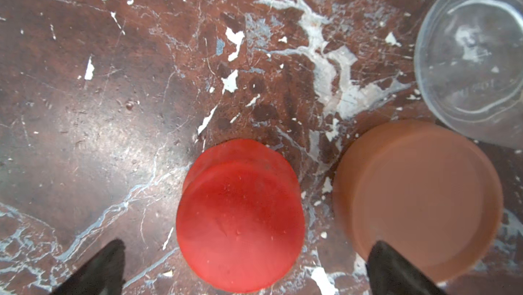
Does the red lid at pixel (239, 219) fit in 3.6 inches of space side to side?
yes
